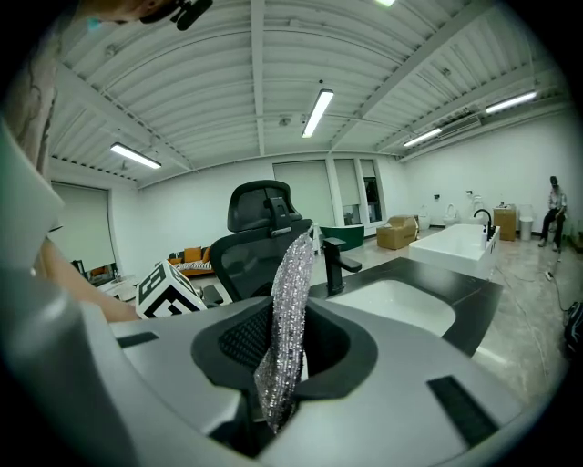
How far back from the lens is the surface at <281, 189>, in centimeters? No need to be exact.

59 cm

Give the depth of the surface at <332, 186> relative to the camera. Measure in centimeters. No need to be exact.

369 cm

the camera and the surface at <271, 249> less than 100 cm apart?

yes

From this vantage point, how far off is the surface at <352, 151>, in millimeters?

3569 mm

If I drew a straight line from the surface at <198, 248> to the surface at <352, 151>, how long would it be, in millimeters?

5012 mm

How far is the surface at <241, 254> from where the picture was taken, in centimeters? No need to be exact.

48 cm

